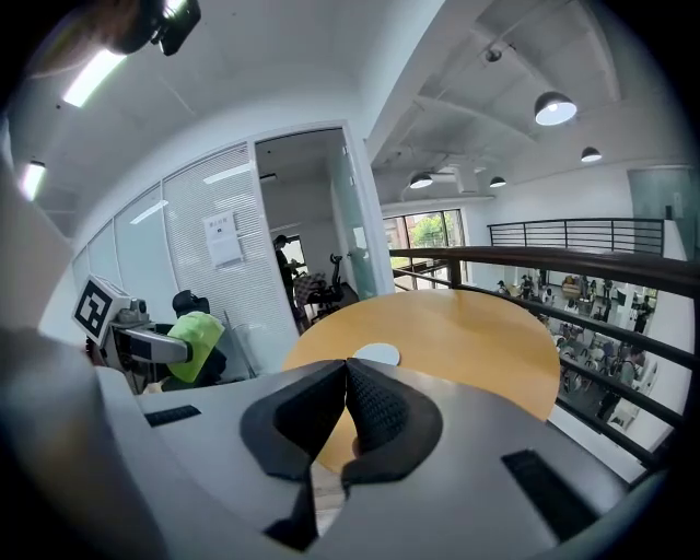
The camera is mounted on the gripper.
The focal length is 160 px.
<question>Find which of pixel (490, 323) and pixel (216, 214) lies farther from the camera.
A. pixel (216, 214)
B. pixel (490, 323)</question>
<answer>A</answer>
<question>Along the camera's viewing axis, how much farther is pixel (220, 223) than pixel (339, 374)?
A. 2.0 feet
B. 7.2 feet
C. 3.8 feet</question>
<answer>C</answer>
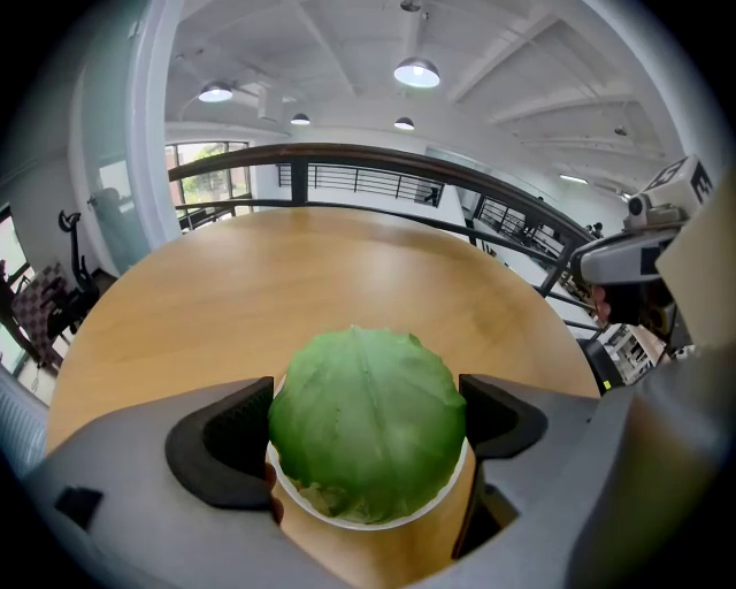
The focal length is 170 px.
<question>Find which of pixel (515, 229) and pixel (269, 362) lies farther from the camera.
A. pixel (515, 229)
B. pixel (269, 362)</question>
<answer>A</answer>
